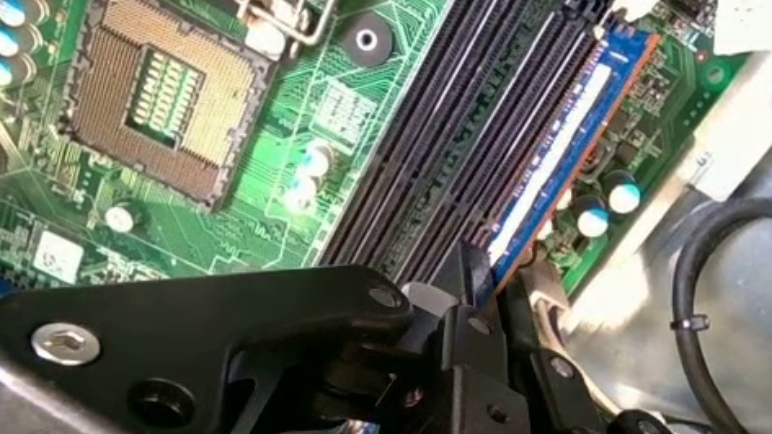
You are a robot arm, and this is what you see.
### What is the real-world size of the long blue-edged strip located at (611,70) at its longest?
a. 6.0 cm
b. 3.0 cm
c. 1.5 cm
a

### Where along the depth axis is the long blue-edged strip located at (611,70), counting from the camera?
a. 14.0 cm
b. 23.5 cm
a

